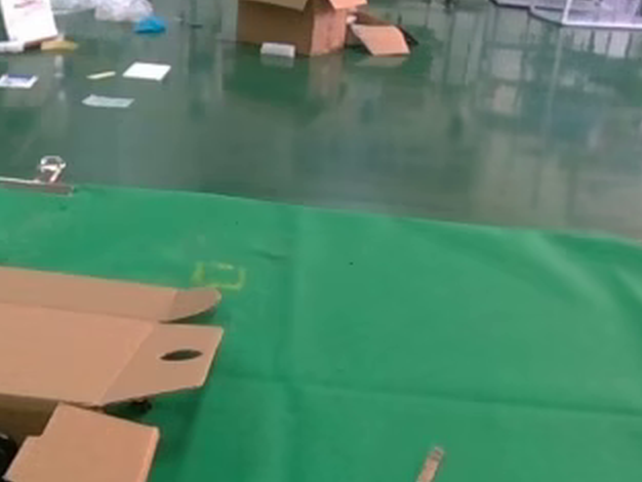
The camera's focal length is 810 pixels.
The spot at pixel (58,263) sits 0.61 metres from the camera.
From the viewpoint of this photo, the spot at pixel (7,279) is 0.58 metres away.
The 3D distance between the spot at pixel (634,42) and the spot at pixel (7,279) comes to 5.01 metres.
